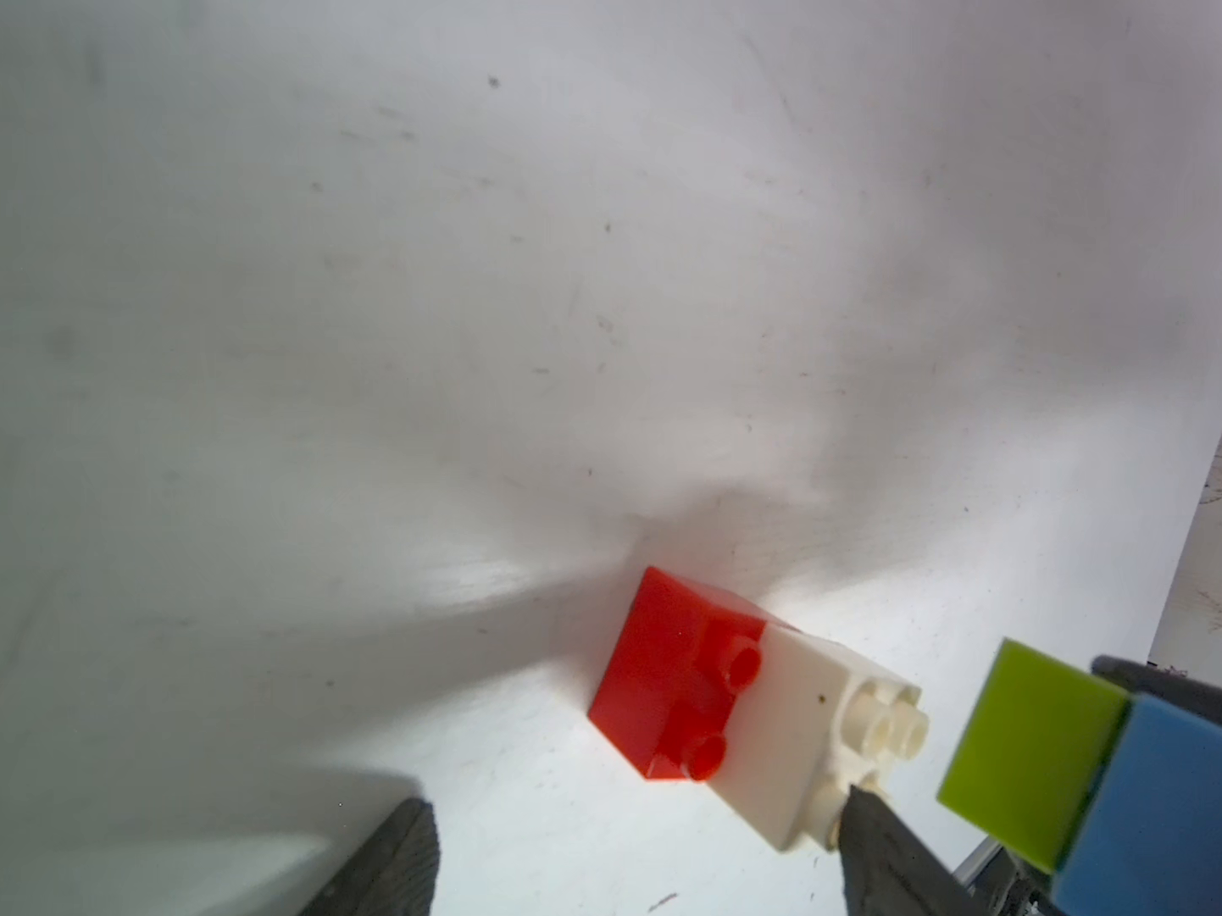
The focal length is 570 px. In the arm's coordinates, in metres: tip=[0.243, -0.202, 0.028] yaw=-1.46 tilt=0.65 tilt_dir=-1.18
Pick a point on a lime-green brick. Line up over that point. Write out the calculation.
Lime-green brick: pixel (1048, 714)
Spot straight below the gripper: (576, 746)
Gap right in the picture ≈ 0.063 m
Gap up in the picture ≈ 0.012 m
Picture right, in the arm's axes = (cos(yaw), sin(yaw)) = (cos(-1.46), sin(-1.46)) = (0.111, -0.994)
Picture up, in the arm's axes = (-sin(yaw), cos(yaw)) = (0.994, 0.111)
Move = gap right × picture right + gap up × picture up = 0.063 × (0.111, -0.994) + 0.012 × (0.994, 0.111) = (0.019, -0.061) m
Goal = tip + move = (0.243, -0.202) + (0.019, -0.061) = (0.262, -0.263) m
Length of the move = √(0.019² + (-0.061)²) = 0.064 m
Already lined up (within 0.02 m)? 0.064 ≥ 0.02, so no
